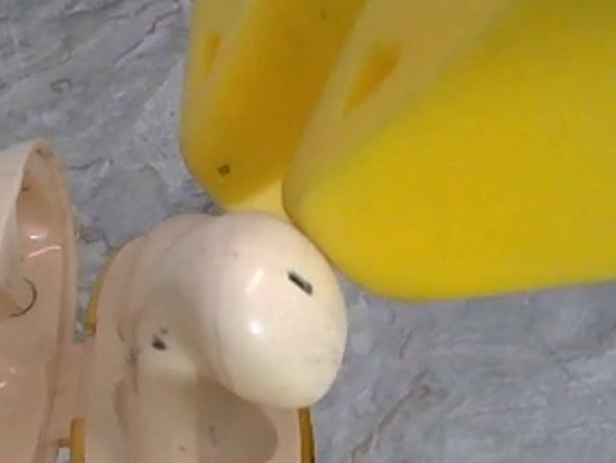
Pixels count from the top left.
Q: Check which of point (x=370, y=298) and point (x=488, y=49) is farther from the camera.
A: point (x=370, y=298)
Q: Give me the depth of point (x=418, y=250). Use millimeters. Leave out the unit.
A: 62
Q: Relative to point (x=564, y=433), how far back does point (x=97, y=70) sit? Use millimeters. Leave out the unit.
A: 158
